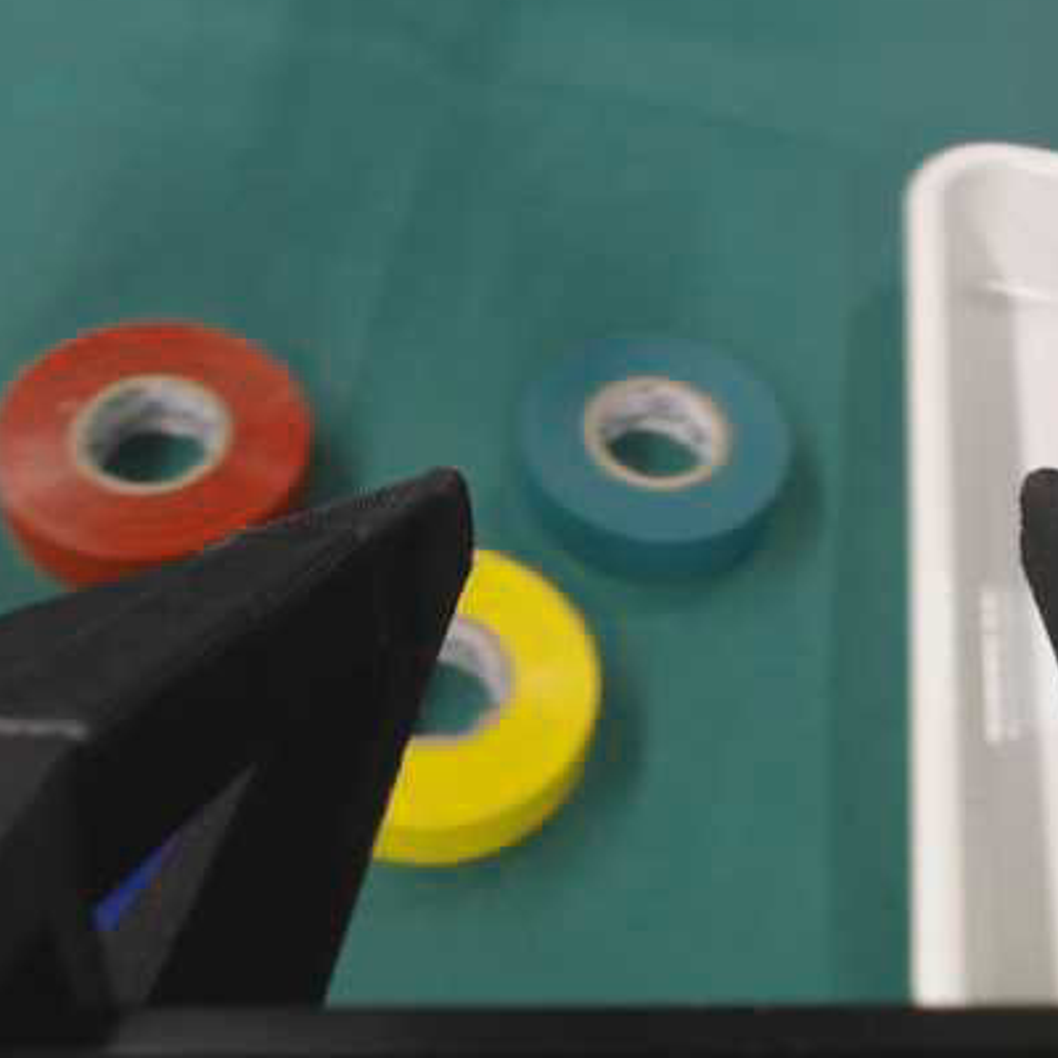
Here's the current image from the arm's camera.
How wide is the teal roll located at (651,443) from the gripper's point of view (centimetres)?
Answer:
~6.8 cm
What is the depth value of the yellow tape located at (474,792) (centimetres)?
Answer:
~36.8 cm
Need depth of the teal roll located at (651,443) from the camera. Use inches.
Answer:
~18.1 in
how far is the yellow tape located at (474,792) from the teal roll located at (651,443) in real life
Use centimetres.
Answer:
~12.3 cm
